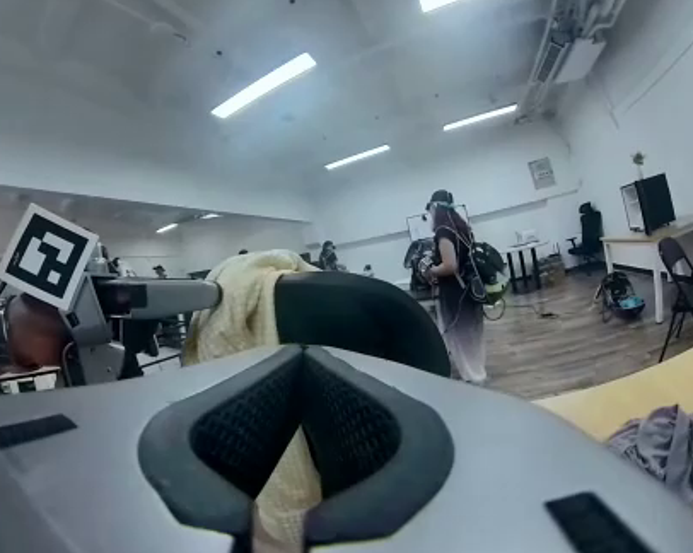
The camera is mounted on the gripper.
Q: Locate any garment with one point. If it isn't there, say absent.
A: (239, 296)
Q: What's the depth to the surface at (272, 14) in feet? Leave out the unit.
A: 6.0
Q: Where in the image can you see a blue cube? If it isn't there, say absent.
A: absent
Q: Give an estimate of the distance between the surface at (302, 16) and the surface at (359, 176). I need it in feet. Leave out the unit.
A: 13.0
